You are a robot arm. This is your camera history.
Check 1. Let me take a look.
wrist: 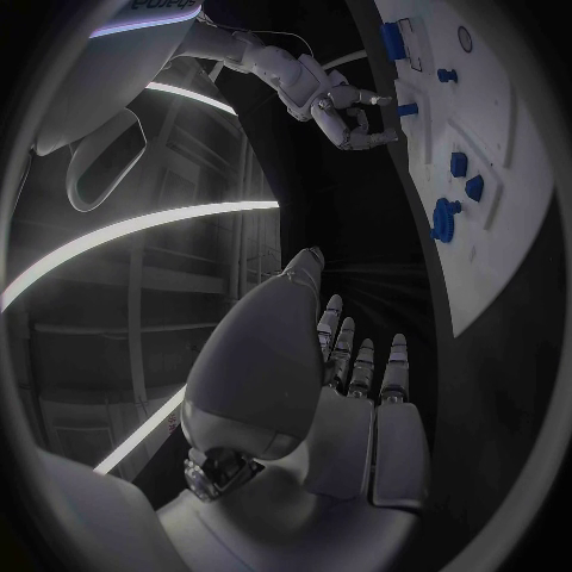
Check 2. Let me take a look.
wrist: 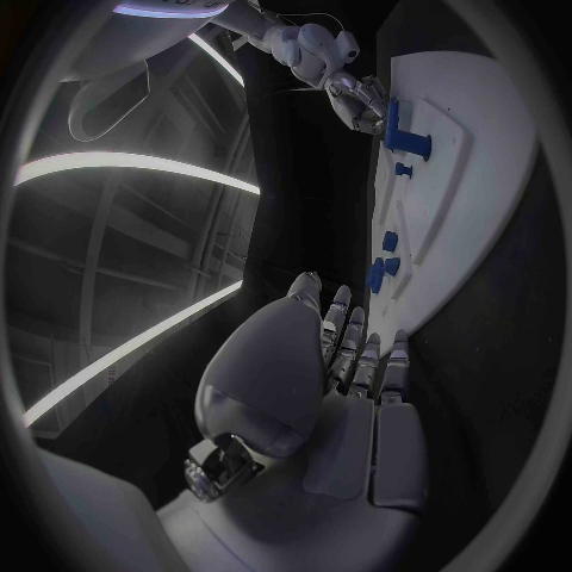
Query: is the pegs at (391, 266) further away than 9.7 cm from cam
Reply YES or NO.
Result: YES
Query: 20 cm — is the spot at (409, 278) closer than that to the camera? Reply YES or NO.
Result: YES
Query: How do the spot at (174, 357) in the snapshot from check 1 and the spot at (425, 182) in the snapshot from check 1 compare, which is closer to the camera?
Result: the spot at (425, 182) in the snapshot from check 1
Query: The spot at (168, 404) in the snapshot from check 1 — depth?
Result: 115.7 cm
